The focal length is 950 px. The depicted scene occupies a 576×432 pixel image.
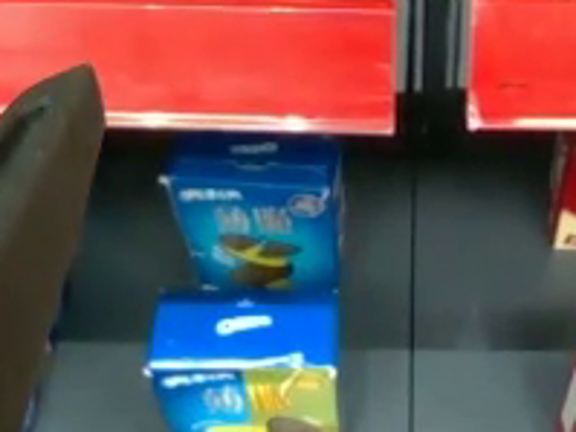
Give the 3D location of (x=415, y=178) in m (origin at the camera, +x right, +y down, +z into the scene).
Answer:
(0.090, -0.027, 0.656)

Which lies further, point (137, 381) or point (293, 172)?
point (137, 381)

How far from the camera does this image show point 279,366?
0.47 m

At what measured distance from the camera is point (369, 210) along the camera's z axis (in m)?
0.65

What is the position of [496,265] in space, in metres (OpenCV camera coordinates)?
(0.137, 0.032, 0.614)

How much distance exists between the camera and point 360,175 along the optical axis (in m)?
0.66

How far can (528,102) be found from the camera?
0.810ft

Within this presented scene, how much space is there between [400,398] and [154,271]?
182 millimetres

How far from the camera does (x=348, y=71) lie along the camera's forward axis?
0.25 metres

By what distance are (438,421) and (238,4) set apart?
37.2cm

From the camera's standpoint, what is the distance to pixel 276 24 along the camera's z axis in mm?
246

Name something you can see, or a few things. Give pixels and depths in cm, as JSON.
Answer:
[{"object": "lower-shelf boxes", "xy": [253, 331], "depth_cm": 48.0}]

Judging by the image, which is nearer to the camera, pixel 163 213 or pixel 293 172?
pixel 293 172

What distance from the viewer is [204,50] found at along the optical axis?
253mm

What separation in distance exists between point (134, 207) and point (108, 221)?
19 mm

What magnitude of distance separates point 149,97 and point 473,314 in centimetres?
38.1

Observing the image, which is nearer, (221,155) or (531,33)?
(531,33)

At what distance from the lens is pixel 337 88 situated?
25.4 cm
